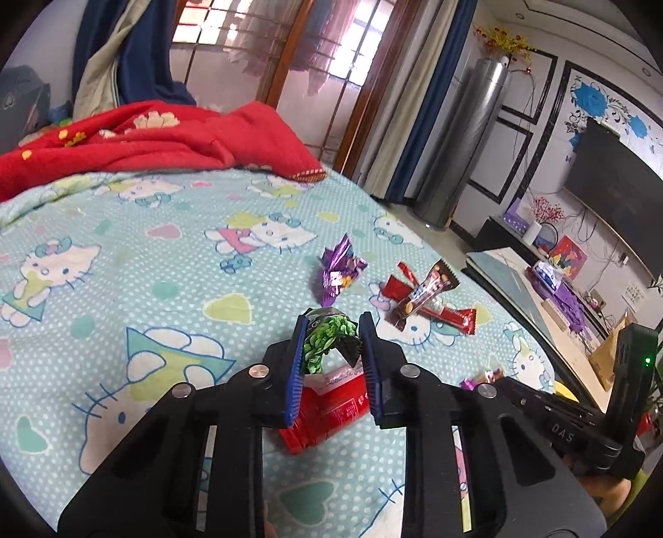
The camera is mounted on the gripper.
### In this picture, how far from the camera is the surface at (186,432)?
The surface at (186,432) sits about 50 millimetres away.

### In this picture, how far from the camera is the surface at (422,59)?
The surface at (422,59) sits about 1410 millimetres away.

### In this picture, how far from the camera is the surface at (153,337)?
The surface at (153,337) sits about 130 millimetres away.

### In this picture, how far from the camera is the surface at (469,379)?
The surface at (469,379) sits about 192 millimetres away.

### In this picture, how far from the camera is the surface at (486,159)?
The surface at (486,159) sits about 1992 millimetres away.

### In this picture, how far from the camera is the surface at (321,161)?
The surface at (321,161) sits about 2025 millimetres away.

